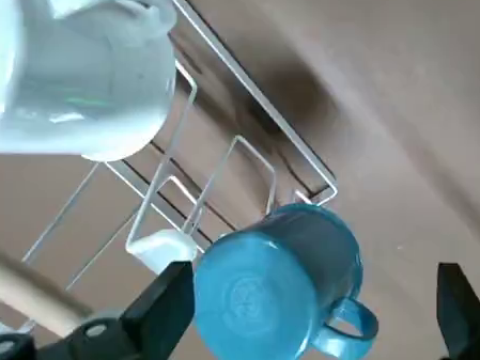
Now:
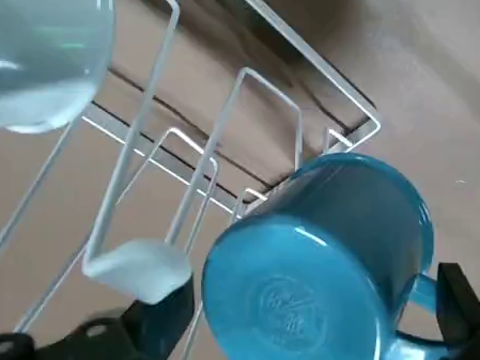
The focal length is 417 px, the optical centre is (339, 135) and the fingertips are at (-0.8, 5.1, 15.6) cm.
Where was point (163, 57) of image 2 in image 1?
[180, 122]
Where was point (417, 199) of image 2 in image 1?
[356, 248]
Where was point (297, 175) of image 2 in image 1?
[269, 215]
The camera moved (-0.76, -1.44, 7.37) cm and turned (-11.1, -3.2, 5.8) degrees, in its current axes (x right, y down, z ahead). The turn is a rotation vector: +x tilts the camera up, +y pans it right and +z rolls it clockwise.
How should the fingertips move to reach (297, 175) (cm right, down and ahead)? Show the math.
Same point in image 1: (269, 215)
Lens distortion: small
Corrected for the turn = (269, 215) rotated by (11.1, 3.2, -5.8) degrees = (298, 138)
Disparity in y = 138 - 175 = -37 px
Pixels from centre = 138 - 135 = 3 px
Depth = (focal length * move down - pixels from centre * move ahead) / disparity = (417 * (-1.44) - 3 * 7.37) / (-37) = (-600.48 - 22.11) / (-37) = -622.59 / (-37) = 16.8 cm
Right of the camera = (x - centre x) * depth / focal length = (297 - 339) * 16.8 / 417 = -1.7 cm
Down from the camera = (y - centre y) * depth / focal length = (175 - 135) * 16.8 / 417 = 1.6 cm
Offset = (right, down, depth) - fingertips = (-1.7, 1.6, 16.8) - (-0.8, 5.1, 15.6) = (-0.9, -3.5, 1.2) cm
Between the fingers? no
